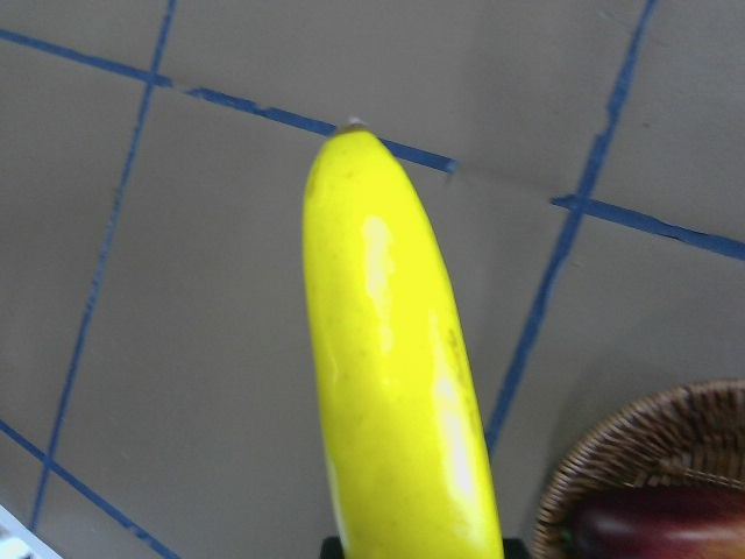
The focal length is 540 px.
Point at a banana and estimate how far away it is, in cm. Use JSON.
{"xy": [408, 460], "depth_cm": 11.1}
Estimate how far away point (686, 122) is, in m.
0.328
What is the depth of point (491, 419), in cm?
37.7
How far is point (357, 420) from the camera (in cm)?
11.5
